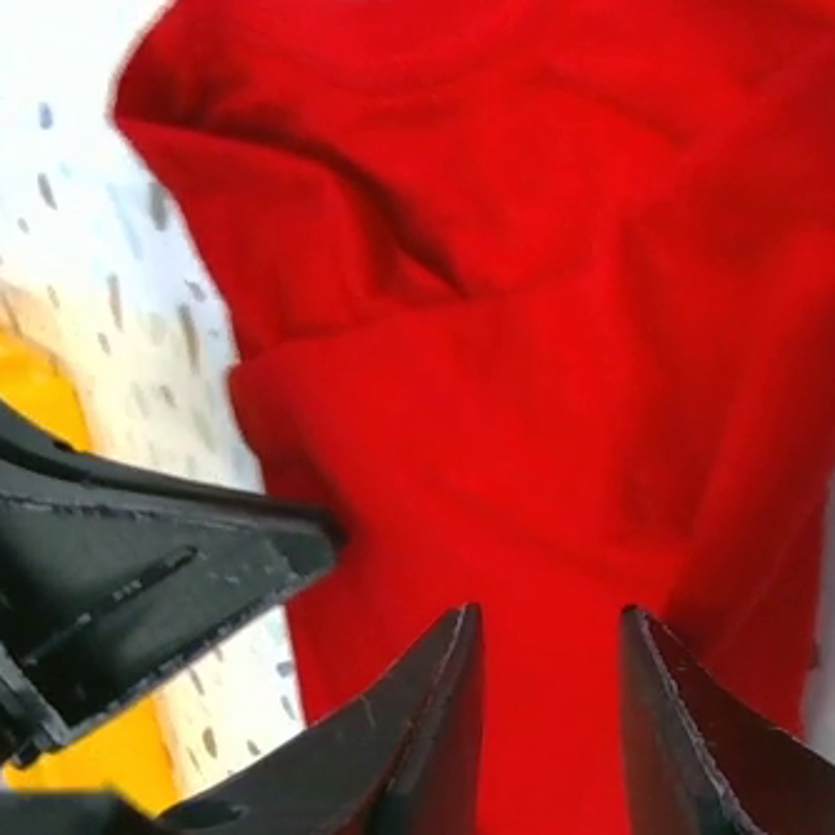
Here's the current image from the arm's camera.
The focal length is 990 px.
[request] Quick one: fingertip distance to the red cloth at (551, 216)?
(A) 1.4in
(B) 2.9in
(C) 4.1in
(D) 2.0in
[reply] B
